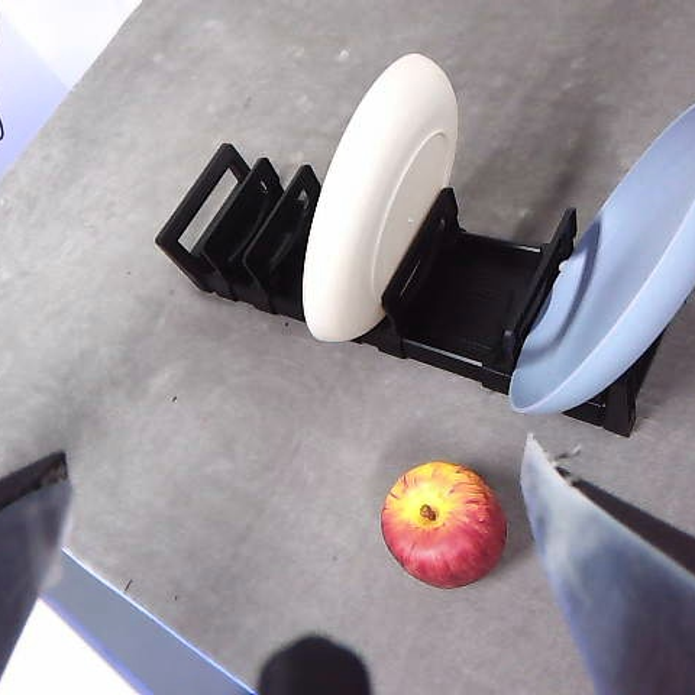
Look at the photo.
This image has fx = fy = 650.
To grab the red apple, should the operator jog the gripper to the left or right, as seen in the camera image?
Right
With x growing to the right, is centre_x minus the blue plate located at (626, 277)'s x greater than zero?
No
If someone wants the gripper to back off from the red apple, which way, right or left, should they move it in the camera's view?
Left
